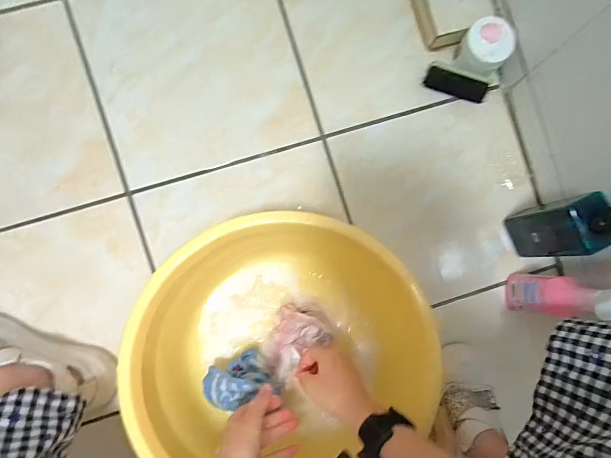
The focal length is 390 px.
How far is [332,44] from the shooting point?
2.104ft

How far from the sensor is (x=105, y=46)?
62.3 centimetres

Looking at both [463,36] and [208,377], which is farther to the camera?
[463,36]

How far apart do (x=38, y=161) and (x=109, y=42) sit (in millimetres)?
204

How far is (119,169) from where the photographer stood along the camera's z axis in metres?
0.605

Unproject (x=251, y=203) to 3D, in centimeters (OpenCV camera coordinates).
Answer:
(-7.9, -3.6, 59.6)

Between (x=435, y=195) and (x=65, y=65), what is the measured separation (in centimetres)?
59.8

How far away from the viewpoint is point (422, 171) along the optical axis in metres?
0.620

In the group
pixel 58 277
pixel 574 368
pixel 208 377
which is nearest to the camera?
pixel 574 368

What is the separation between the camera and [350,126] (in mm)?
619

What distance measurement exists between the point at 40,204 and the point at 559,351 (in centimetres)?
71.7

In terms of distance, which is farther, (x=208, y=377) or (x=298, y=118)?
(x=298, y=118)

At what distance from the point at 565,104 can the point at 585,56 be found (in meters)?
0.065

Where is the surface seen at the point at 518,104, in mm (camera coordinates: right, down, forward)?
(341, -197, 610)

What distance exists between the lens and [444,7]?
0.599 metres

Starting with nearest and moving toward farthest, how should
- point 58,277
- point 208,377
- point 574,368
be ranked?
point 574,368 < point 208,377 < point 58,277

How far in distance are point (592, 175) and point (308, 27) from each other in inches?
18.48

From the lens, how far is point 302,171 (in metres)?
0.600

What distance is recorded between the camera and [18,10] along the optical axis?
62.6 centimetres

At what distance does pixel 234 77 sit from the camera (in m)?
0.624

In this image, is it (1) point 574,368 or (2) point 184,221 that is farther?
(2) point 184,221

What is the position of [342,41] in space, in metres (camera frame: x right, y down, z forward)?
(0.062, -0.299, 0.644)

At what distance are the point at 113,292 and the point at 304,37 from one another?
1.603 ft
